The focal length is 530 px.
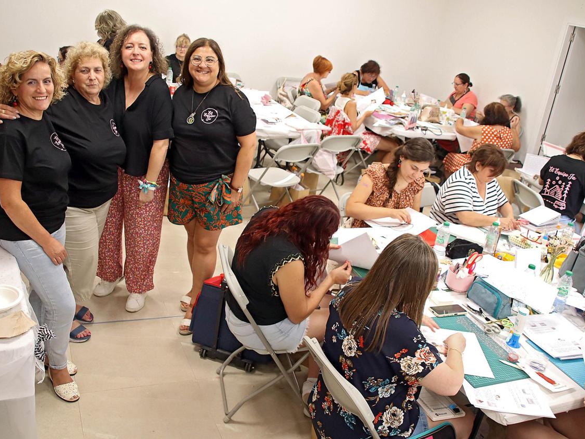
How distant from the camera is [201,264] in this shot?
336 centimetres

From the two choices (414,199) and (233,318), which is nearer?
(233,318)

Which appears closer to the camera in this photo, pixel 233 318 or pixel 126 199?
pixel 233 318

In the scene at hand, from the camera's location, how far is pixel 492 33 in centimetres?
785

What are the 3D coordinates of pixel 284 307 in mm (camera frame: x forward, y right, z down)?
(2487, -38, 414)

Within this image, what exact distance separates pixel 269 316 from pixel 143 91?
55.0 inches

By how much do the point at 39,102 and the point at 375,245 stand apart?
6.20ft

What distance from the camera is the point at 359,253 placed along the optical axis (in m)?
2.78

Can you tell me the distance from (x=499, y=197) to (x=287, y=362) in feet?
6.55

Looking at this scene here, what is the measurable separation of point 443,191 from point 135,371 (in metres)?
2.34

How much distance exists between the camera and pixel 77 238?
2731mm

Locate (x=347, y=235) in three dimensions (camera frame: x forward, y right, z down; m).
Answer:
(2.98, 0.31, 0.09)

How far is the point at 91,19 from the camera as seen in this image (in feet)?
22.4

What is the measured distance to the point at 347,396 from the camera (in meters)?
1.96

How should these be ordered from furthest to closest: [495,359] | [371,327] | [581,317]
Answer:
[581,317]
[495,359]
[371,327]

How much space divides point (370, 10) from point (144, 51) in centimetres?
646

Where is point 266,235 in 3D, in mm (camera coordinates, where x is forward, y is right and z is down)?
(2362, -118, 73)

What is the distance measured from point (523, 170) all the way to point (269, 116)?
266cm

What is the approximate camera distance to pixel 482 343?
7.92 ft

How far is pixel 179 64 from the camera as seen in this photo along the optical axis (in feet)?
21.8

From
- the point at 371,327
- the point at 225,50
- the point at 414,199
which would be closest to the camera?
the point at 371,327

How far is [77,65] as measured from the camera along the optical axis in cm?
255

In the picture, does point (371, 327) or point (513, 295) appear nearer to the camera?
point (371, 327)
